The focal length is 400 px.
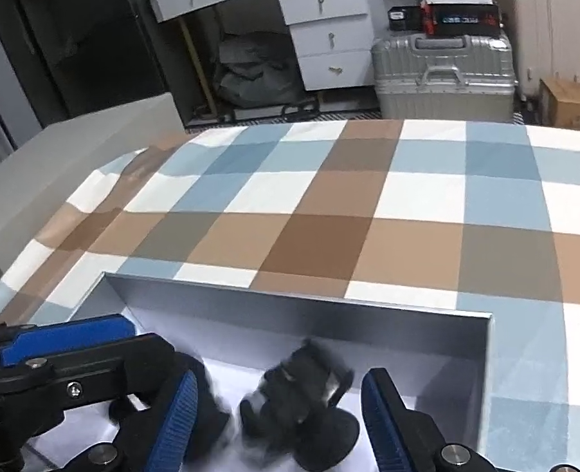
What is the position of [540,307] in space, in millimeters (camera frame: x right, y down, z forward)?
(135, 35, 180)

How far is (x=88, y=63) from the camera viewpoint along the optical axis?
1.842 meters

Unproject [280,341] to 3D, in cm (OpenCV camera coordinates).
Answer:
(-0.4, 4.5, 16.6)

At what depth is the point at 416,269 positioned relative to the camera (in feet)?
0.739

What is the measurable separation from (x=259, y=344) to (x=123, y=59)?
6.599 ft

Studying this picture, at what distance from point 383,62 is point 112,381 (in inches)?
50.84

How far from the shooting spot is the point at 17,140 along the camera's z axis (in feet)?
8.278

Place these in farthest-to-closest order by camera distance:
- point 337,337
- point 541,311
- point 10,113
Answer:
point 10,113 → point 541,311 → point 337,337

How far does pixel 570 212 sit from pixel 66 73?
2.500 metres

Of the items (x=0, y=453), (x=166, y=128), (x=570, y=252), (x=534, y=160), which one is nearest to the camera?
(x=0, y=453)

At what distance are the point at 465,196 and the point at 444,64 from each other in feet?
3.421

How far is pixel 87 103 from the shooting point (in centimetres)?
207.2

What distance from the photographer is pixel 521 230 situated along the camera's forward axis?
228 millimetres

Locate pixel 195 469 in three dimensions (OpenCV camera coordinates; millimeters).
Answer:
(-44, 106, 155)

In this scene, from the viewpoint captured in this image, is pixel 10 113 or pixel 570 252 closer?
pixel 570 252

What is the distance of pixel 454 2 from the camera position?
3.204 ft

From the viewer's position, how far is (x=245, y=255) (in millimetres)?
274

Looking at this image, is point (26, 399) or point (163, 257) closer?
point (26, 399)

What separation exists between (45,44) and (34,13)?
0.743ft

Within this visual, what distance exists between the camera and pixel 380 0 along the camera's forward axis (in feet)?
4.749

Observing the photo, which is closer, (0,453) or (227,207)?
(0,453)

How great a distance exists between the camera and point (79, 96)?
205.7 cm

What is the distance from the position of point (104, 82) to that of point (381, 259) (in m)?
2.166
